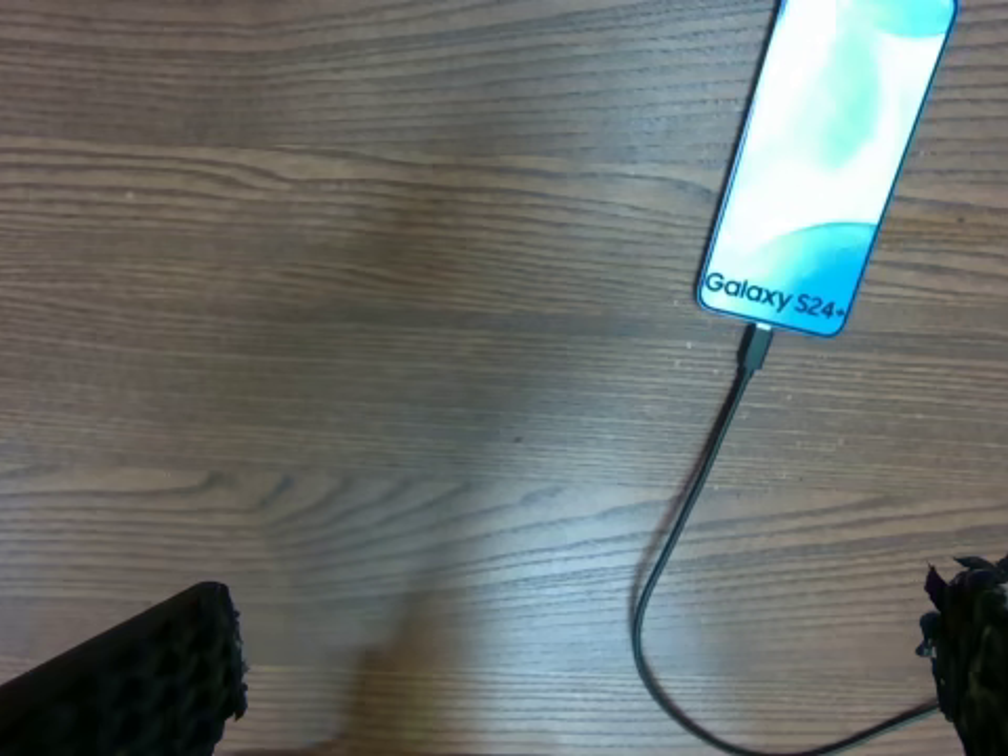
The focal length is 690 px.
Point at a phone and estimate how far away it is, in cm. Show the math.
Pixel: (853, 49)
Opposite edges: (745, 129), (898, 174)
Apparent size = √((898 - 745)² + (174 - 129)²) = 159 px
Actual size ≈ 7.4 cm
Depth = focal length · actual size / apparent size = 690 · 7.4 / 159 = 32.1 cm
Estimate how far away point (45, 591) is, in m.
0.38
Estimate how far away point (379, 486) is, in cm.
36.1
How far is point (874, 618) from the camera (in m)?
0.39
